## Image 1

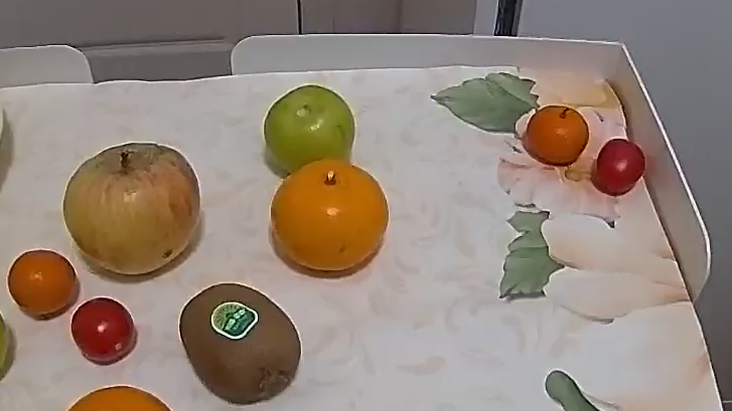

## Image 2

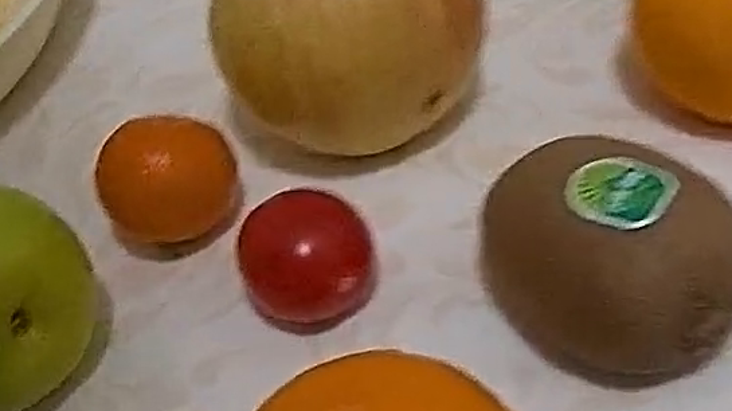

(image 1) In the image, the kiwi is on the left.
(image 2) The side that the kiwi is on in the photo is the right.
